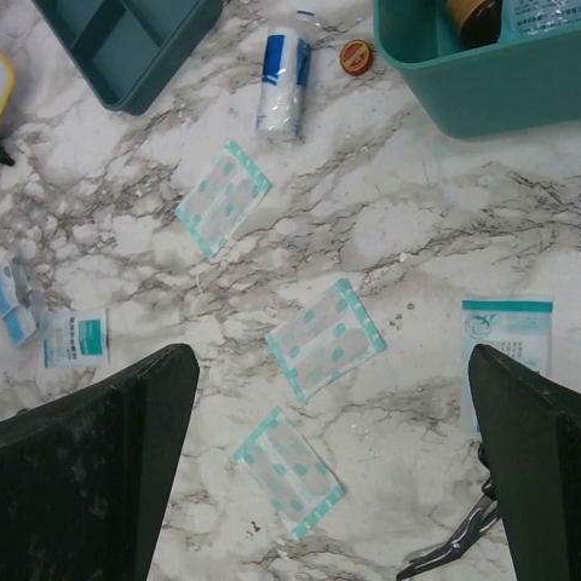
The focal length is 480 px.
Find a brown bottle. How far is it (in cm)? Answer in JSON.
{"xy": [470, 18], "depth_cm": 30.1}
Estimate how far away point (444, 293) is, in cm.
34.4
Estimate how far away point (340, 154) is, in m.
0.381
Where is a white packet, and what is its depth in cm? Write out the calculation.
Position in the image: (76, 338)
Edge pixels: (74, 311), (76, 365)
Span in pixels = sqrt((76 - 74)^2 + (365 - 311)^2) = 54 px
True span ≈ 5.7 cm
Distance = focal length * true span / span in pixels = 480 * 5.7 / 54 = 50.7 cm
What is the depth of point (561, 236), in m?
0.315
